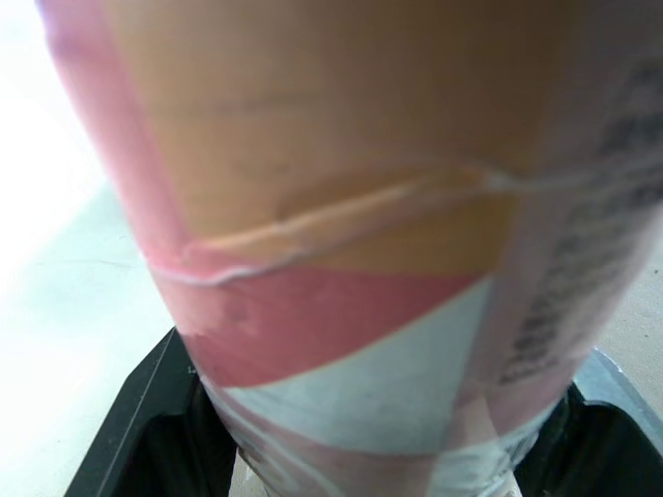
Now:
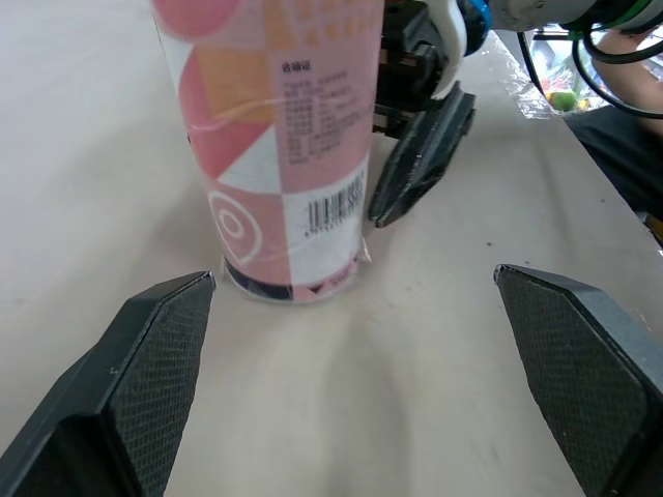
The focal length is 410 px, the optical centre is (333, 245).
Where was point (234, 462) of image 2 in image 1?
out of view
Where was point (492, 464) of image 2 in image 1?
out of view
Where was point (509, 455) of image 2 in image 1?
out of view
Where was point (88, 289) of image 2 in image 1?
out of view
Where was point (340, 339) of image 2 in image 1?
out of view
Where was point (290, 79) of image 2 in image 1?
moved
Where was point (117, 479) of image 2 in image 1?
on the gripper
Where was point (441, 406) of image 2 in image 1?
out of view
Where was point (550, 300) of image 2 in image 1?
on the gripper
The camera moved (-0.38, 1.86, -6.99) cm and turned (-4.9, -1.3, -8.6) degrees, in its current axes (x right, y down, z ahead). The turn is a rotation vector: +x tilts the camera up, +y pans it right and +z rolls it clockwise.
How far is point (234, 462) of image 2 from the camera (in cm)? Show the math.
In image 1: out of view, so can't triangulate
Depth by eye ≈ 11.9 cm
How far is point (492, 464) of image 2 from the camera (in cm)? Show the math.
In image 1: out of view, so can't triangulate
Depth by eye ≈ 11.8 cm
